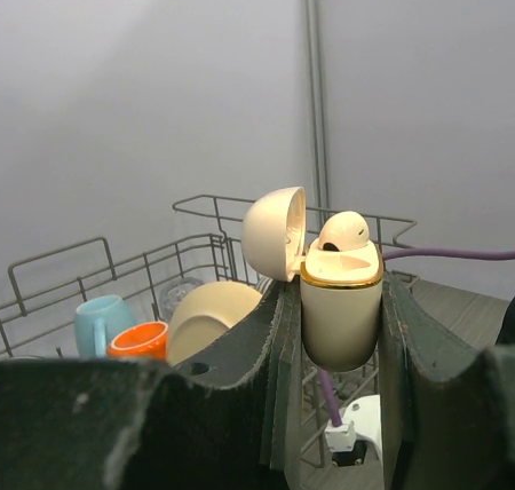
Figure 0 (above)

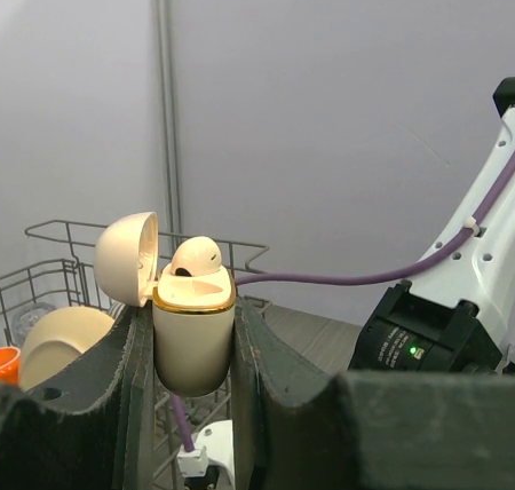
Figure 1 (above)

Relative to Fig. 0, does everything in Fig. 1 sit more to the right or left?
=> Left
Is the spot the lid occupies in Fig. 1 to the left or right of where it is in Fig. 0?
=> Left
